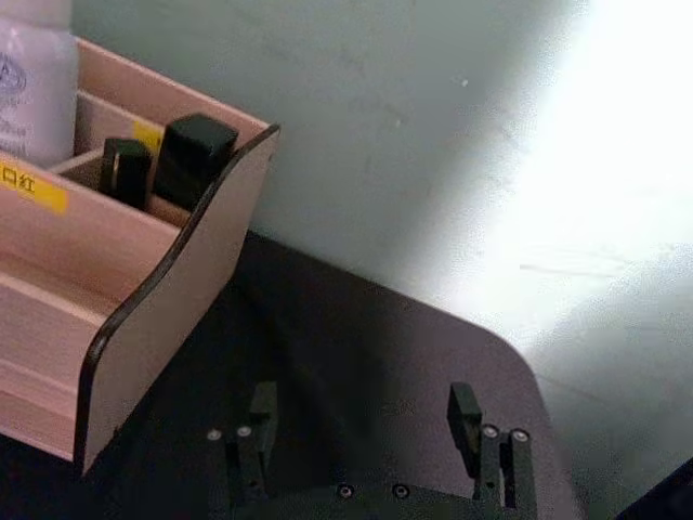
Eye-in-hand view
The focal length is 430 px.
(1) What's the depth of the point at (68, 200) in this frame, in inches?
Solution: 8.3 in
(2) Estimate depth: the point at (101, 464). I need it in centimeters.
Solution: 21.3 cm
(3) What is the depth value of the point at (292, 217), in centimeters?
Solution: 43.1 cm
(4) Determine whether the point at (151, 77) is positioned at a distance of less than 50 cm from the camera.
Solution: Yes
